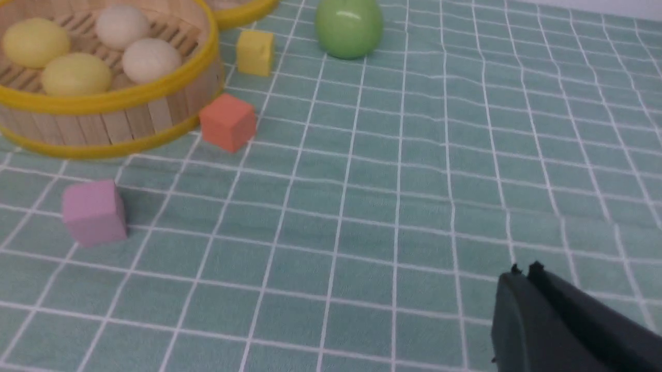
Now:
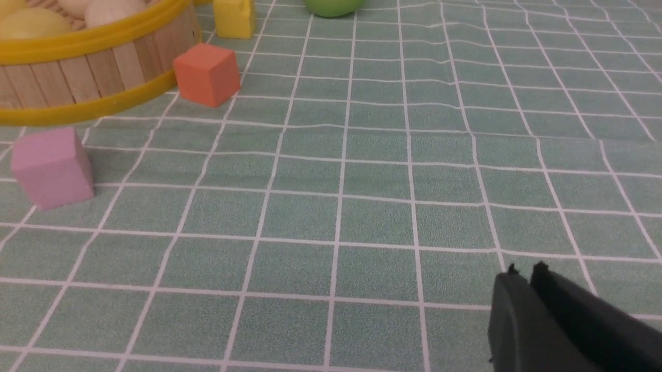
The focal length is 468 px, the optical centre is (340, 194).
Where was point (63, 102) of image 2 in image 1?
[101, 142]
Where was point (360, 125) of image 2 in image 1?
[358, 182]
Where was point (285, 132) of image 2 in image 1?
[292, 185]
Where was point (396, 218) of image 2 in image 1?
[380, 279]
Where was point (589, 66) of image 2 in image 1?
[568, 135]
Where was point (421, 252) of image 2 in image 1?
[397, 313]
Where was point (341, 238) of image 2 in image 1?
[332, 295]
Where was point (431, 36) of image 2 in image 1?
[431, 89]
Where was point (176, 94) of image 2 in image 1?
[198, 135]
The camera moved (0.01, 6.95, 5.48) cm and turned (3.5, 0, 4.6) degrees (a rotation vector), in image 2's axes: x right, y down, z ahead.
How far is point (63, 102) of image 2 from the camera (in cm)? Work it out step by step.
Same point in image 1: (101, 142)
Lens distortion: small
With the camera's turn undone = (101, 142) rotated by (-3.5, 0, -4.6) degrees = (100, 190)
Shift in y = 190 − 102 = 88 px
Pixels from centre = 190 − 194 = -4 px
Depth = (focal length × move down − pixels from centre × move ahead) ÷ shift = (468 × 6.95 − (-4) × 5.48) ÷ 88 = (3252.6 − (-21.92)) ÷ 88 = 3274.52 ÷ 88 = 37.2 cm
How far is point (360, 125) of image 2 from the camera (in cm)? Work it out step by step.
Same point in image 1: (358, 182)
Lens distortion: small
With the camera's turn undone = (358, 182) rotated by (-3.5, 0, -4.6) degrees = (358, 209)
Shift in y = 209 − 125 = 84 px
Pixels from centre = 209 − 194 = 15 px
Depth = (focal length × move down − pixels from centre × move ahead) ÷ shift = (468 × 6.95 − 15 × 5.48) ÷ 84 = (3252.6 − 82.2) ÷ 84 = 3170.4 ÷ 84 = 37.7 cm
